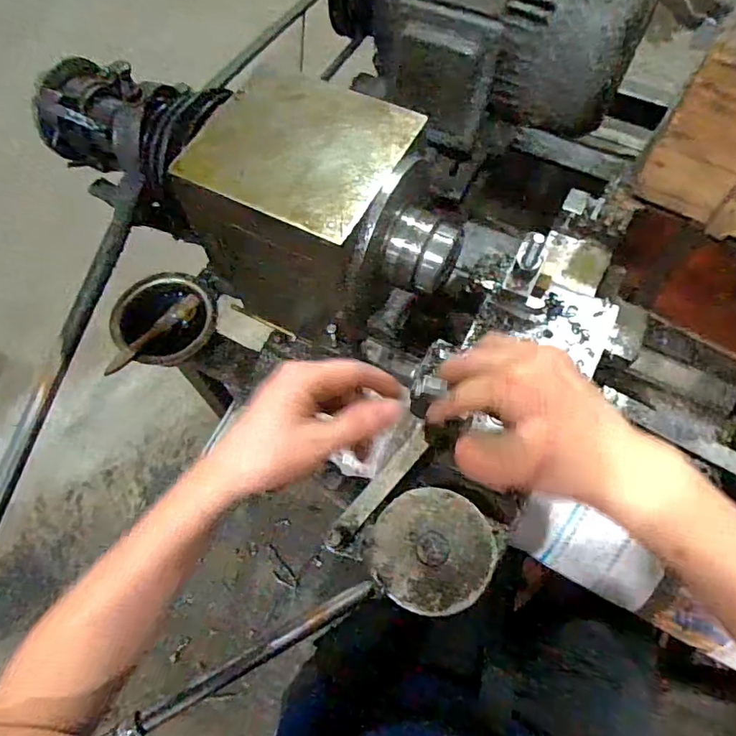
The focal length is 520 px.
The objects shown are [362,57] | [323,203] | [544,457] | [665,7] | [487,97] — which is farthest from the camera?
[665,7]

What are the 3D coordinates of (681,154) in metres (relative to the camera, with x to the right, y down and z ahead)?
(0.297, -0.202, 0.514)

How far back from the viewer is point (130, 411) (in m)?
1.497

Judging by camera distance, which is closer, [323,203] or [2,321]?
[323,203]

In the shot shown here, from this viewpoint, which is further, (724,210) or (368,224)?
(724,210)

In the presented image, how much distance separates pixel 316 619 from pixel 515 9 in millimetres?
651

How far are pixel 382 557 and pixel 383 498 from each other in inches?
1.88

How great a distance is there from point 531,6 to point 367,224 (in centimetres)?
36.6

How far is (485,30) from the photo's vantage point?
56.7cm

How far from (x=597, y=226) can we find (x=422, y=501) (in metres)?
0.350

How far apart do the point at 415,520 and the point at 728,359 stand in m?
0.492

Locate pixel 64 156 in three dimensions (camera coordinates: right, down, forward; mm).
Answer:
(-347, -240, 593)

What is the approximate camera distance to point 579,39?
562 mm

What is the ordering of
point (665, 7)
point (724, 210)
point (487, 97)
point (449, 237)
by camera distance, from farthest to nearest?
point (665, 7) > point (487, 97) > point (724, 210) > point (449, 237)

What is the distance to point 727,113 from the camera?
1.521 feet

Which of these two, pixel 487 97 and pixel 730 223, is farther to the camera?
pixel 487 97

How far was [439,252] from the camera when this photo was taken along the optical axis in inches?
18.21

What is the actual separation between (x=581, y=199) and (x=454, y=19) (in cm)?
23.5

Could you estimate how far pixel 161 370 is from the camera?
1.499 m

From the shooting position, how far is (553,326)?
482mm

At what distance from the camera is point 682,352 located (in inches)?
27.41

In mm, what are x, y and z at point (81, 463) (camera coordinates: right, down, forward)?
(-816, 274, 1452)

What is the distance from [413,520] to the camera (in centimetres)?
43.5
